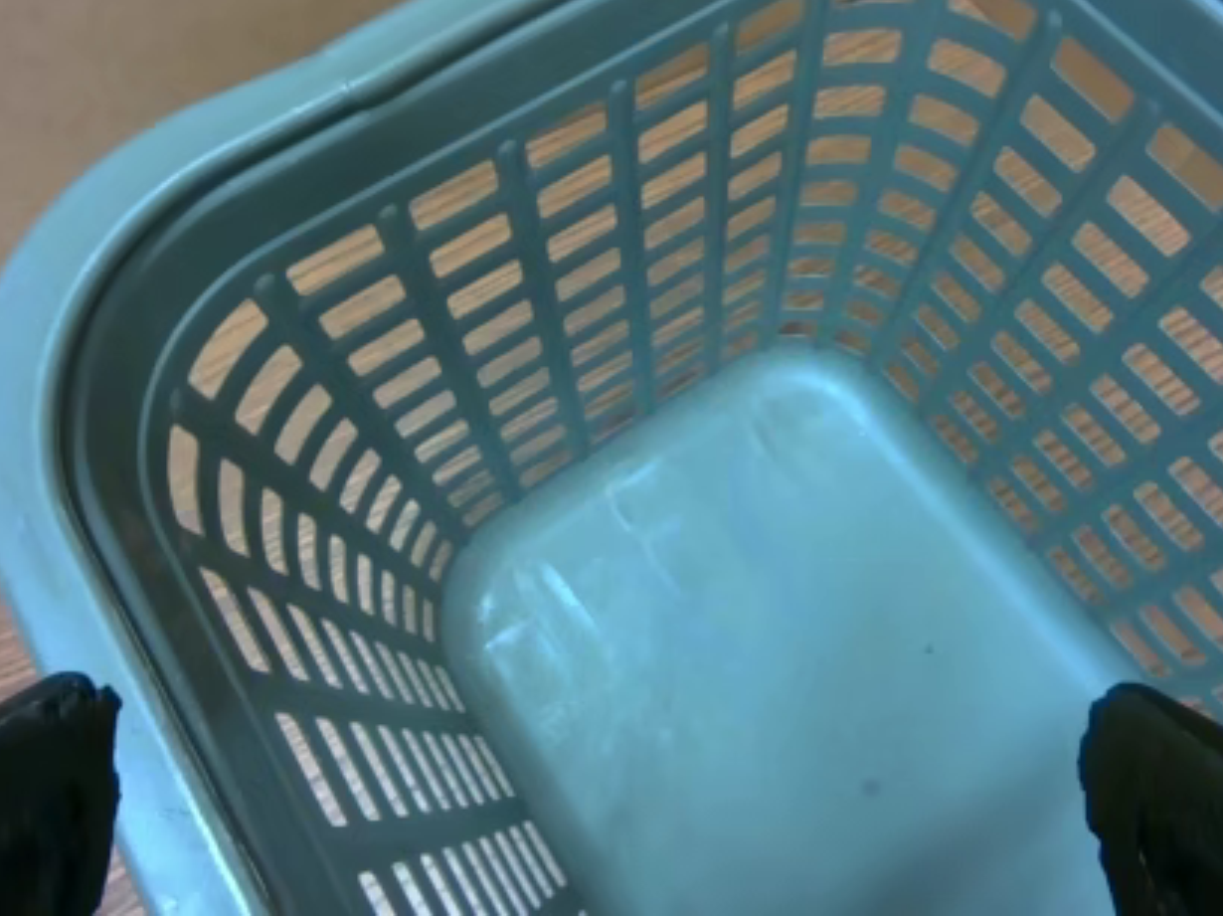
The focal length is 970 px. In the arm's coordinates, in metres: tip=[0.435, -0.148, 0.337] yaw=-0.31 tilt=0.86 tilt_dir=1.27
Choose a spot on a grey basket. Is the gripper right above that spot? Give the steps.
Grey basket: at (663, 290)
Spot straight below the gripper: (629, 795)
Gap right in the picture: about 0.011 m
Gap up in the picture: about 0.167 m
Picture right, in the arm's axes = (cos(yaw), sin(yaw)) = (cos(-0.31), sin(-0.31)) = (0.952, -0.305)
Picture up, in the arm's axes = (-sin(yaw), cos(yaw)) = (0.305, 0.952)
Move = gap right * picture right + gap up * picture up = 0.011 * (0.952, -0.305) + 0.167 * (0.305, 0.952) = (0.061, 0.156) m
Goal = tip + move = (0.435, -0.148) + (0.061, 0.156) = (0.496, 0.008) m
Distance to move = sqrt(0.061^2 + 0.156^2) = 0.168 m
Lined up (within 0.02 m)? 0.168 >= 0.02, so no
